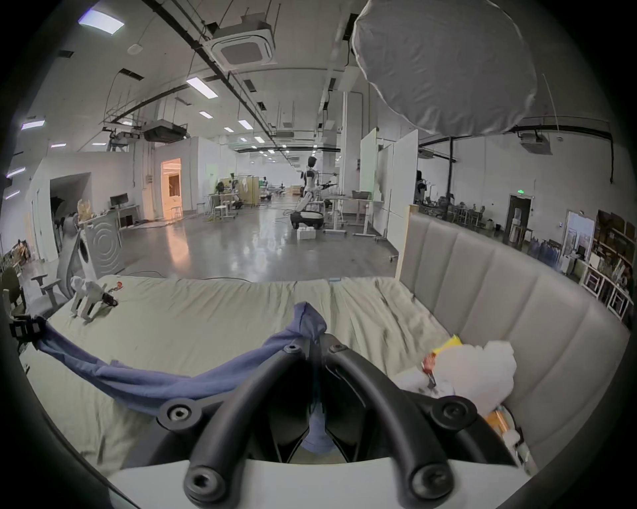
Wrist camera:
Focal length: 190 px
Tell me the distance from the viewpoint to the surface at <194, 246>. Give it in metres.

Roughly 2.9m from the viewpoint.

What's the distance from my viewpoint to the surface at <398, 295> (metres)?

The depth is 0.8m.

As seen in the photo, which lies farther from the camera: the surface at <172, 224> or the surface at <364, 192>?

The surface at <172, 224>.

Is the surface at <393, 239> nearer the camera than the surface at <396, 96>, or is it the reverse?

The surface at <396, 96>, it seems.

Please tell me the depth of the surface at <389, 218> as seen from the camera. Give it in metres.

I'd estimate 3.1m.

